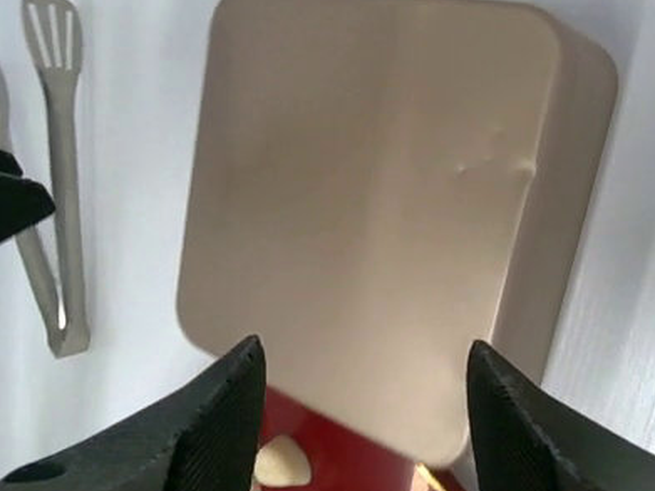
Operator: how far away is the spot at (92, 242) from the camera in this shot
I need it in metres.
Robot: 0.520 metres
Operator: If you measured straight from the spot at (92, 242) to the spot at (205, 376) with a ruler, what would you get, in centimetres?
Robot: 43.4 centimetres
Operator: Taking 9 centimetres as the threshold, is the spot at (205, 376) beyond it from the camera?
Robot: Yes
